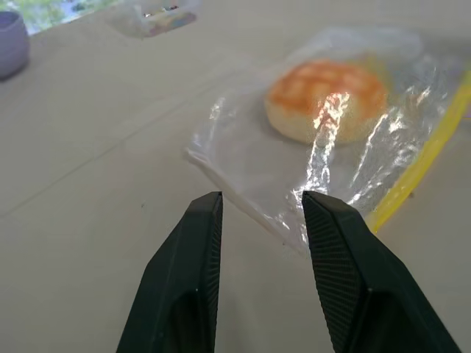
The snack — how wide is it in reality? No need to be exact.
9 cm
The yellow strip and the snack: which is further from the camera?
the snack
